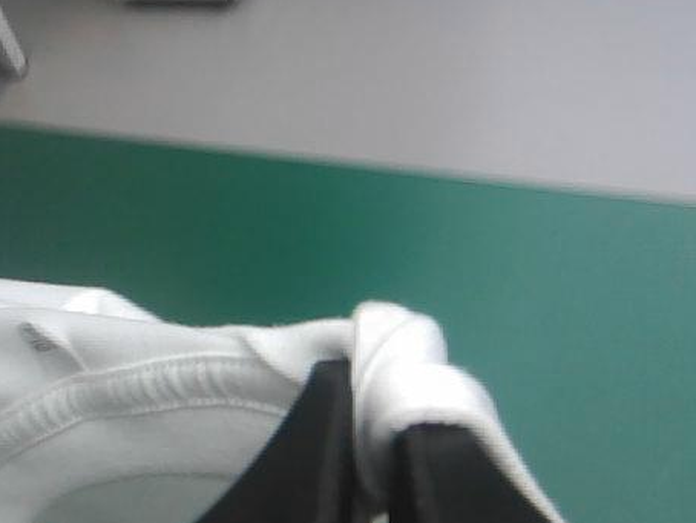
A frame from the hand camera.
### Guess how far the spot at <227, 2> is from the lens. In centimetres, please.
~229.7 centimetres

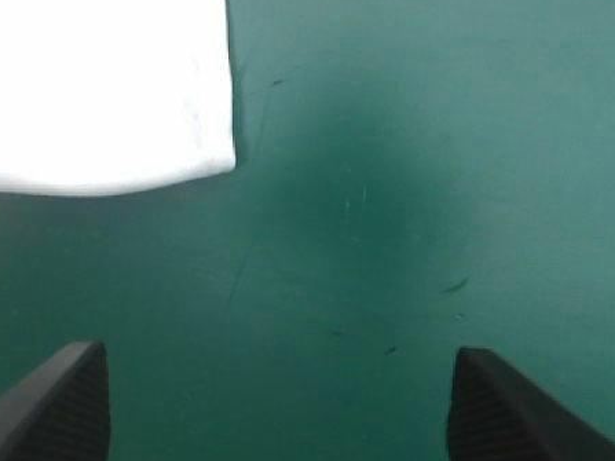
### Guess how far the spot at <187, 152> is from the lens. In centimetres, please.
~22.9 centimetres

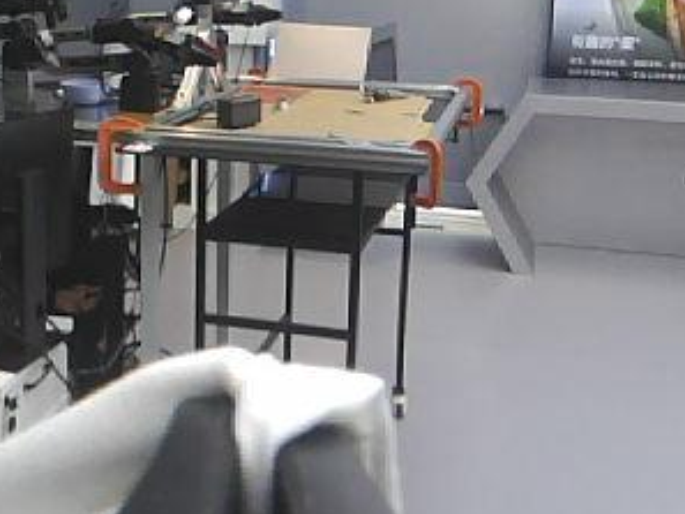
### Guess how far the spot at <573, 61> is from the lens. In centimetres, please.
~520.0 centimetres

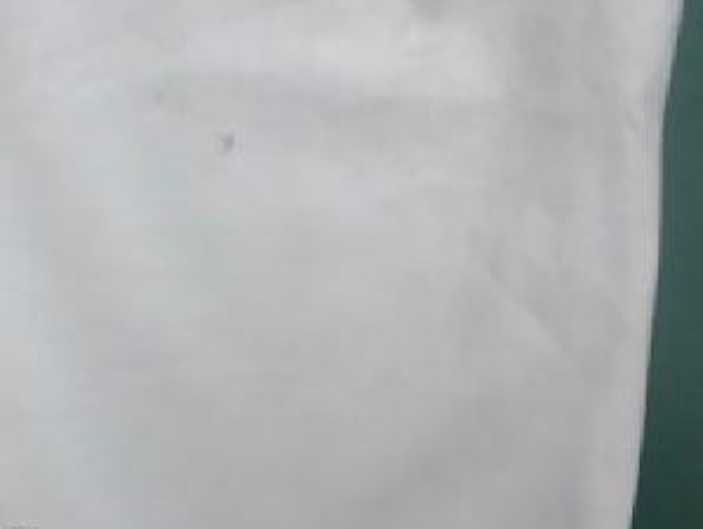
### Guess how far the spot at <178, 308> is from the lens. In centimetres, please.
~22.3 centimetres

